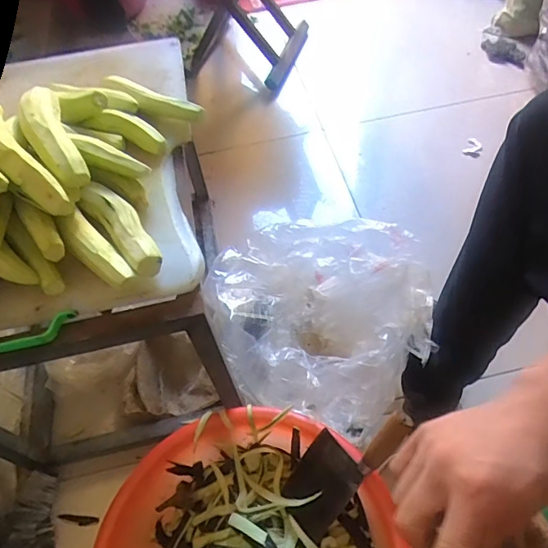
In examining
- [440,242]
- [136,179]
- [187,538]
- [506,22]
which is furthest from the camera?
[506,22]

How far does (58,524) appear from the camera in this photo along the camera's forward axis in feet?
2.60

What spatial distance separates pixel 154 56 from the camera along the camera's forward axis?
0.84m

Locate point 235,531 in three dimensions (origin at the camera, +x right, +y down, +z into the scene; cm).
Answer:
(-5.8, 38.6, 69.0)

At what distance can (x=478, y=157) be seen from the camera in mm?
1240

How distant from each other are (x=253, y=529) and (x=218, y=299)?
14.63 inches

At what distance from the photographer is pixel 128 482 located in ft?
2.25

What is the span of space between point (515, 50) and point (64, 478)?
1.65 m

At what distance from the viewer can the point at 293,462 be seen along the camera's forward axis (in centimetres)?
74.1

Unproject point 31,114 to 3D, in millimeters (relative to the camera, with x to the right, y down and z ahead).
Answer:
(-293, -192, 573)

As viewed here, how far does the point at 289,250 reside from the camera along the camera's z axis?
87.1cm

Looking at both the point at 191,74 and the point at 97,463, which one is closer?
the point at 97,463

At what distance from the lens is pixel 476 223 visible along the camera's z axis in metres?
0.66

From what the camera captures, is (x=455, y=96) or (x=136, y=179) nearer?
(x=136, y=179)

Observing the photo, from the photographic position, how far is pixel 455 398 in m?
0.74

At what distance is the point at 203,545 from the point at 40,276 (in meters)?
0.47

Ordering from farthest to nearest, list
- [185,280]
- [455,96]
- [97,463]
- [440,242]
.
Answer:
[455,96], [440,242], [97,463], [185,280]

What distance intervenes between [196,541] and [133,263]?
46.8 centimetres

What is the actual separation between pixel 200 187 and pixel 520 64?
105.6cm

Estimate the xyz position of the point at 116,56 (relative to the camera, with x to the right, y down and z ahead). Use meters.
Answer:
(-0.280, -0.386, 0.841)

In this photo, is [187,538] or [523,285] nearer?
[523,285]

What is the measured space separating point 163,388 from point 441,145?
3.080 ft

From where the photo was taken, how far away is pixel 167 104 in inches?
28.03
